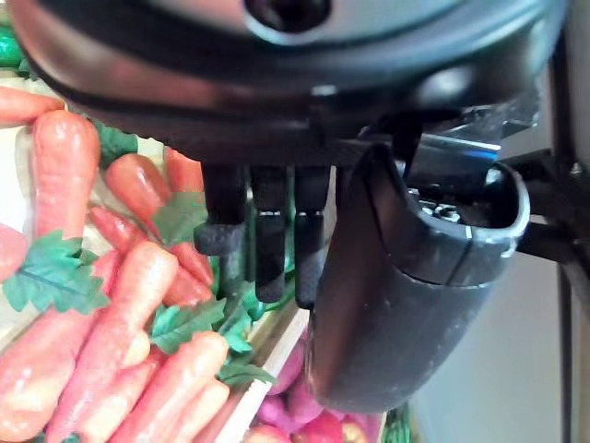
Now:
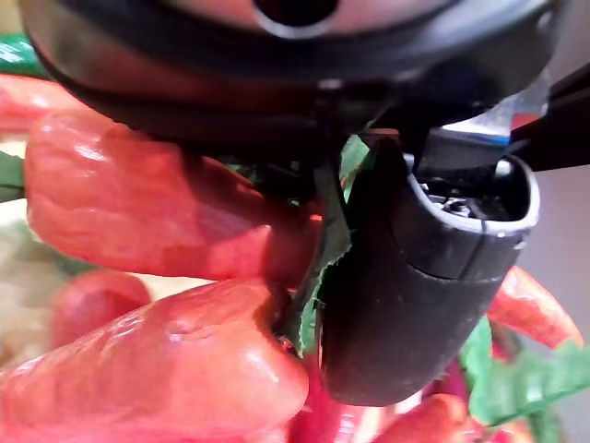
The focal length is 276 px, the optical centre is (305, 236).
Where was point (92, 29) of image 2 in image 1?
on the gripper
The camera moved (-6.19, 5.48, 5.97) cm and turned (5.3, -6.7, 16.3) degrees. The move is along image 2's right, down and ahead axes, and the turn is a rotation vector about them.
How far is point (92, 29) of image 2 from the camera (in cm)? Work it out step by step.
In image 1: it moves with the camera, so can't triangulate
Estimated depth ≈ 3.9 cm
